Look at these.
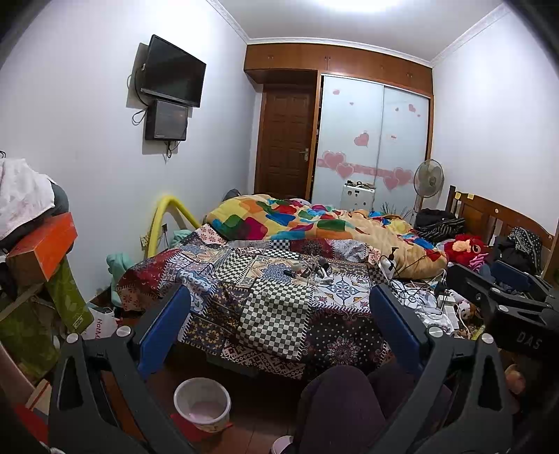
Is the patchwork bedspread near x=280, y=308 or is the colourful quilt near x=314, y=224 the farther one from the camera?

the colourful quilt

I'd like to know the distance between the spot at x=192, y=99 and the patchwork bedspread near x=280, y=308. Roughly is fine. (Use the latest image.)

1.7 metres

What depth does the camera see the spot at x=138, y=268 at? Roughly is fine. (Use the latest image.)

0.6 metres

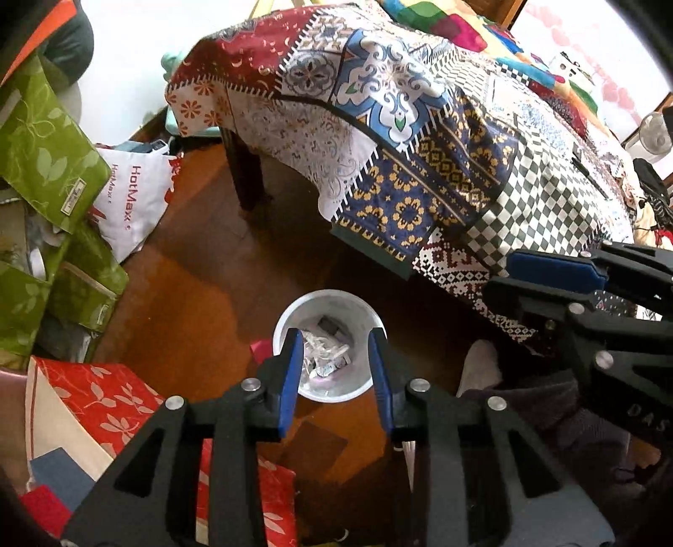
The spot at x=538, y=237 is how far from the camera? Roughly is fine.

0.3 metres

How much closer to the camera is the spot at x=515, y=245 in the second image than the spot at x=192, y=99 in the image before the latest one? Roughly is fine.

1.1 metres

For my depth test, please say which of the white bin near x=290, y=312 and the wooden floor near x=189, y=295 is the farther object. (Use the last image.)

the wooden floor

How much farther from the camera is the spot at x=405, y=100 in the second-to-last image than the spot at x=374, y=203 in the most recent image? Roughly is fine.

1.8 metres

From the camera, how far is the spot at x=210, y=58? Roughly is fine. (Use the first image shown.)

1.5 metres

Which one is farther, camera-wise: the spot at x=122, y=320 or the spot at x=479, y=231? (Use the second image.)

the spot at x=122, y=320

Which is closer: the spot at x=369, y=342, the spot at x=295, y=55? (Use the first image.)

the spot at x=369, y=342

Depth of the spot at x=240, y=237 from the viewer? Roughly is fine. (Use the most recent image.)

0.6 metres

